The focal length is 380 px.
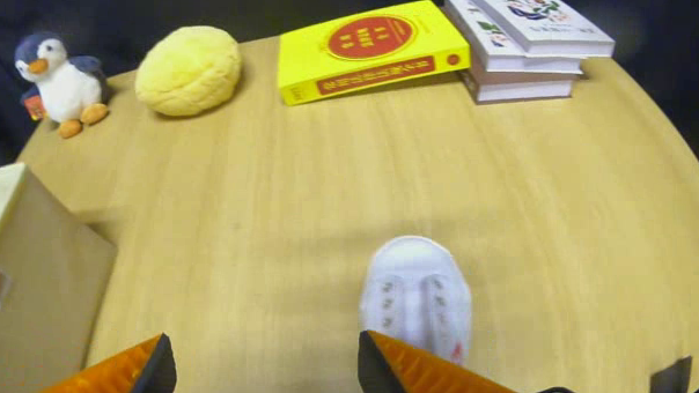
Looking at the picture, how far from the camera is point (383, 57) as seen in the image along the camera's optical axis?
47.3 cm

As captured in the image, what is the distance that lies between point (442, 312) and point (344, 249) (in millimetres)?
135

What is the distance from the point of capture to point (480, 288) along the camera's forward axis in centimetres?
33.4

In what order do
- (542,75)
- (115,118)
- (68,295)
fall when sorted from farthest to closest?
(115,118)
(542,75)
(68,295)

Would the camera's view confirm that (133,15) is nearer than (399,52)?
No

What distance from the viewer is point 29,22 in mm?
597

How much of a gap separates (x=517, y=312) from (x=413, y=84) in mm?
368

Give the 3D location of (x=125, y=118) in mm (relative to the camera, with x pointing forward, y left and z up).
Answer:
(560, 380, 158)

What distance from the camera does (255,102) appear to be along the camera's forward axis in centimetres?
53.4

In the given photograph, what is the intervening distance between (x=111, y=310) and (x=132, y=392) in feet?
1.06

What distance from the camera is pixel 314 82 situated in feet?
1.61

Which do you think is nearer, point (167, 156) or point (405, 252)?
point (405, 252)

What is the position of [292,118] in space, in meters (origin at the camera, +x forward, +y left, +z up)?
(0.502, 0.075, 0.122)

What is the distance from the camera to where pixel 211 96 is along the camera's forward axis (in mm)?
502

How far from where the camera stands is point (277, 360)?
11.98 inches

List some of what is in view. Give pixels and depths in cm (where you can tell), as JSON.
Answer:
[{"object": "white lace-up shoe", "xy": [417, 297]}, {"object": "small plush penguin", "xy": [63, 84], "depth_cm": 49.7}, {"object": "wooden table", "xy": [549, 221], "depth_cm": 36.8}, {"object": "round yellow cushion", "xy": [189, 69], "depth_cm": 46.4}, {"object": "yellow book", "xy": [370, 51], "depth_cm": 48.9}]

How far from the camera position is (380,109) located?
0.49 m

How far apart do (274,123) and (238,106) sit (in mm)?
80
